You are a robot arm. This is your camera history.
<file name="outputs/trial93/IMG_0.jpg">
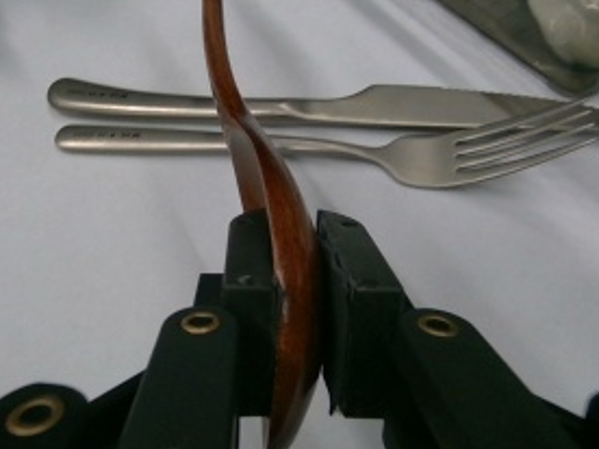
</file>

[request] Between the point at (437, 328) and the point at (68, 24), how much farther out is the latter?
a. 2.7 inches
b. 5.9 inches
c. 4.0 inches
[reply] b
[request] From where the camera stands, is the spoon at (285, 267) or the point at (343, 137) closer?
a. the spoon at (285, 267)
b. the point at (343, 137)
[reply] a
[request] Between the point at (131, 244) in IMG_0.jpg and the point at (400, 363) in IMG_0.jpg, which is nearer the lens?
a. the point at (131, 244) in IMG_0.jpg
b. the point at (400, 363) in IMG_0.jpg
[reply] b
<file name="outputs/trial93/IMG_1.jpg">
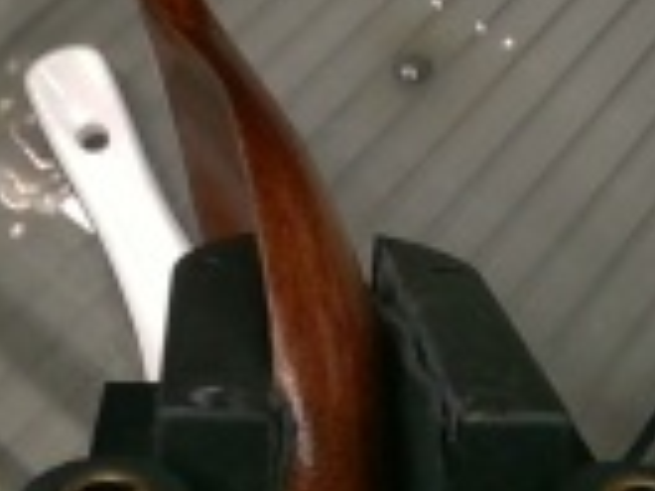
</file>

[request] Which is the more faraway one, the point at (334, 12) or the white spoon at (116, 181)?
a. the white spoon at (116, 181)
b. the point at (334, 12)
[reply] b
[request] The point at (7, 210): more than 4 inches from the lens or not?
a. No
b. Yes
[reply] b
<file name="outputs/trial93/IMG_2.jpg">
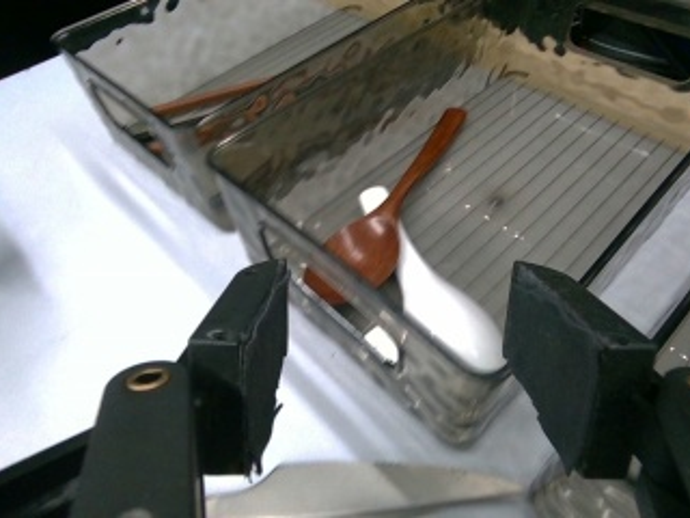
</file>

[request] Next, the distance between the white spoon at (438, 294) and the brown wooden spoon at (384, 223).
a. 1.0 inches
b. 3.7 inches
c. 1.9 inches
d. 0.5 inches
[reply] c
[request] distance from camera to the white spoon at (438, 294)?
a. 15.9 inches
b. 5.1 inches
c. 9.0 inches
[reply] c
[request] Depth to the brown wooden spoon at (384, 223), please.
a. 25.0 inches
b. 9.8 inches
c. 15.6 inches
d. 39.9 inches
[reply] b
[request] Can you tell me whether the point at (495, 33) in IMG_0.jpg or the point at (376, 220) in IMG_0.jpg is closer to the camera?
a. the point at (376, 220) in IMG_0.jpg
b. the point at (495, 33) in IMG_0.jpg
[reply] a
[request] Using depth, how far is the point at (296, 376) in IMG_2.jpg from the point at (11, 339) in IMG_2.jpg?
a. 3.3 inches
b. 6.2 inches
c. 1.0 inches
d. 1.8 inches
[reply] b
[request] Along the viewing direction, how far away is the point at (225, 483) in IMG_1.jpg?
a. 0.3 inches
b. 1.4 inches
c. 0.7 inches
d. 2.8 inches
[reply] d
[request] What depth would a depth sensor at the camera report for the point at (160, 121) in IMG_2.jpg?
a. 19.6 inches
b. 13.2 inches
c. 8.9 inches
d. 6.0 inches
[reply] c
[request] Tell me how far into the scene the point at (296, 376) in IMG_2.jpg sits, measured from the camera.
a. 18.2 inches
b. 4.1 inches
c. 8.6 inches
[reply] c
